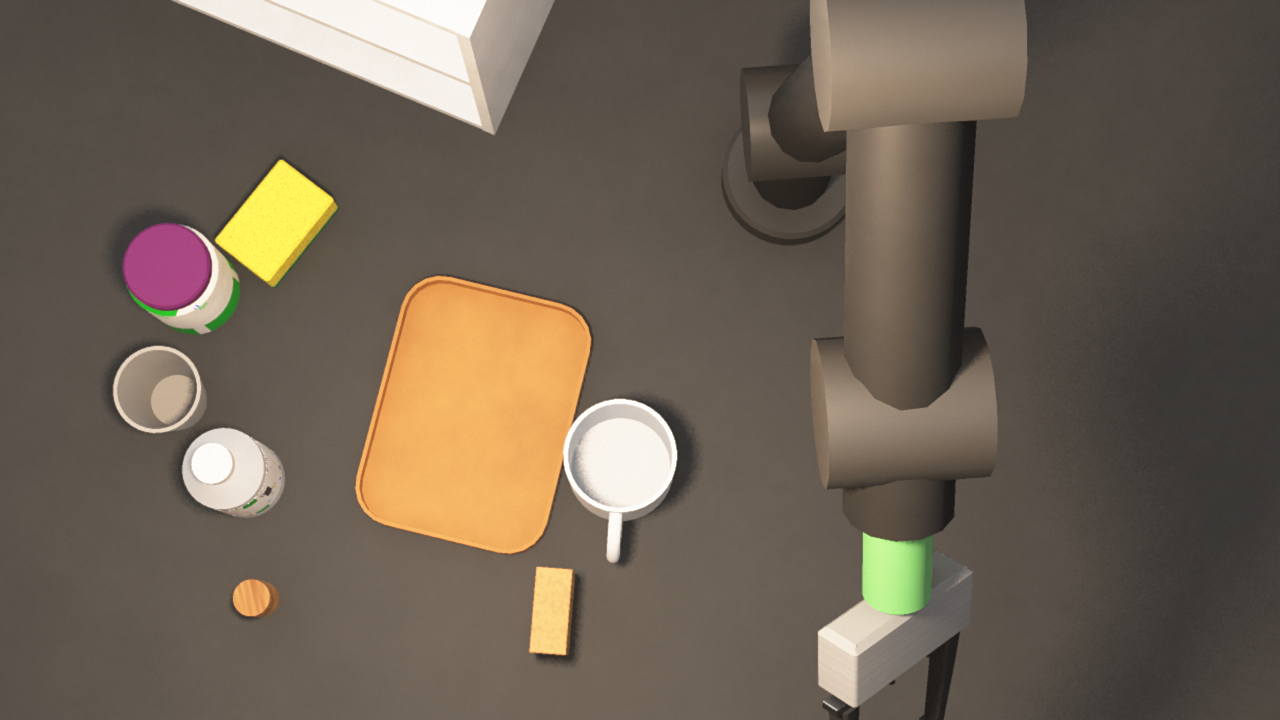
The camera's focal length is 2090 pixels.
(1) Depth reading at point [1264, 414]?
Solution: 1.71 m.
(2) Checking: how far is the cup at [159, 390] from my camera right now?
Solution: 1.71 m.
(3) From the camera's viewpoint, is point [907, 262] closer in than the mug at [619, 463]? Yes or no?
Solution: Yes.
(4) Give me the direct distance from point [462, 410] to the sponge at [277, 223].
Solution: 0.21 m.
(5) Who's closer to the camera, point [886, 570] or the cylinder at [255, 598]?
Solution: Point [886, 570].
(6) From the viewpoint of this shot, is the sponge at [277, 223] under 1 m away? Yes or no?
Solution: No.
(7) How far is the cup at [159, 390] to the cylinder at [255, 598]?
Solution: 0.20 m.
